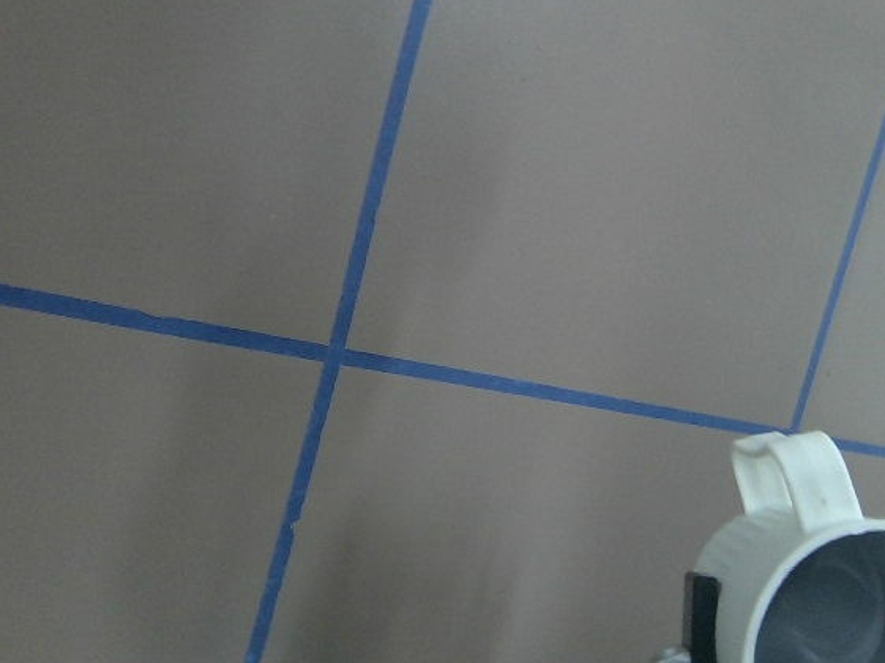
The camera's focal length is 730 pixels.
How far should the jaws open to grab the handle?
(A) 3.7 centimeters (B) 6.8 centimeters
A
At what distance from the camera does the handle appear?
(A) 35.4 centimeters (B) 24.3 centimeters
B
